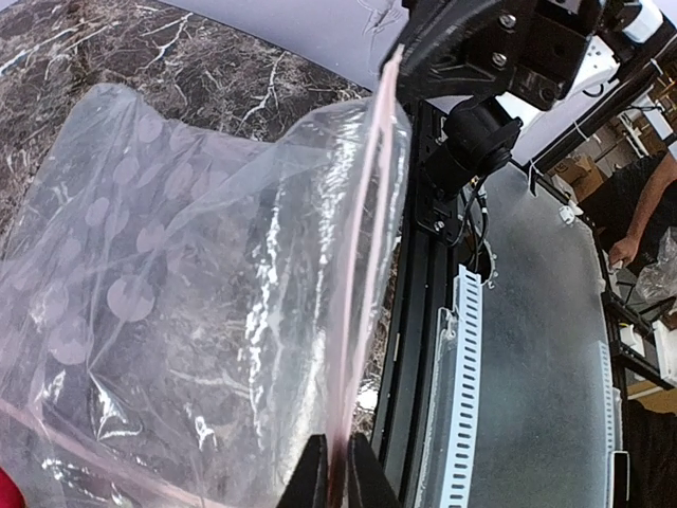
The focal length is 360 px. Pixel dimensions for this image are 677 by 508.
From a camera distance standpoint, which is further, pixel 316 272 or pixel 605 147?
pixel 605 147

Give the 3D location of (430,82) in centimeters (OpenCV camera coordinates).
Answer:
(3.9, -6.7, 12.5)

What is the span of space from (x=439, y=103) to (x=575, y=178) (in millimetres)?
2912

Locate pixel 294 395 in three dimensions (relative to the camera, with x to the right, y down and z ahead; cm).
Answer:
(-2.8, 11.2, 27.6)

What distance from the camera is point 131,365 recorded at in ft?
0.770

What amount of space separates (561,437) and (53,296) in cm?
59.6

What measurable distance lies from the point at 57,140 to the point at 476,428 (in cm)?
53.0

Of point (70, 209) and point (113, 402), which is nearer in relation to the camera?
point (113, 402)

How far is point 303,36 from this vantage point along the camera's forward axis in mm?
550

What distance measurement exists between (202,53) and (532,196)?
0.631m

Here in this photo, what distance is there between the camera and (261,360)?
0.914 feet

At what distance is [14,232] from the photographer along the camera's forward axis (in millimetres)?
232

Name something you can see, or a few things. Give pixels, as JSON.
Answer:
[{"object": "pinkish zipper", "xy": [364, 243]}]

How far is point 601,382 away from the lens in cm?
47.8

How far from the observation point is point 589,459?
38.8 cm

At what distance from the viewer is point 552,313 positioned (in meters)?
0.488

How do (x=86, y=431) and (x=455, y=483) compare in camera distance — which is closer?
(x=86, y=431)

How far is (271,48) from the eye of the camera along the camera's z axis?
1.644ft
